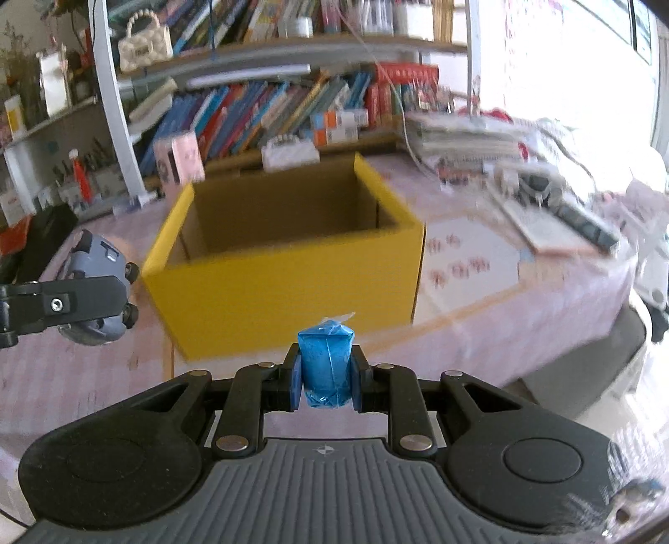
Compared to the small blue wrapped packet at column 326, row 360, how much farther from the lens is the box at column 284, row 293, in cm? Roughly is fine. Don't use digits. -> fourteen centimetres
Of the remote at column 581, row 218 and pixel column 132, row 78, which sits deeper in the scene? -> pixel column 132, row 78
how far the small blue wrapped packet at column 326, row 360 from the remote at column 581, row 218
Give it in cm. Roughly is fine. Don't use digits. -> sixty centimetres
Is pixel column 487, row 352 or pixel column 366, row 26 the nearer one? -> pixel column 487, row 352
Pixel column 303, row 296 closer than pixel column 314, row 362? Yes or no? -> no
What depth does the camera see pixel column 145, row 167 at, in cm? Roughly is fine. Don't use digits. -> sixty-nine centimetres
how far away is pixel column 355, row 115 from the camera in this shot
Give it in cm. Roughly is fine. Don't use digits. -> seventy-three centimetres
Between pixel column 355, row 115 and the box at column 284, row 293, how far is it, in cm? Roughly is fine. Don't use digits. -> sixty-five centimetres
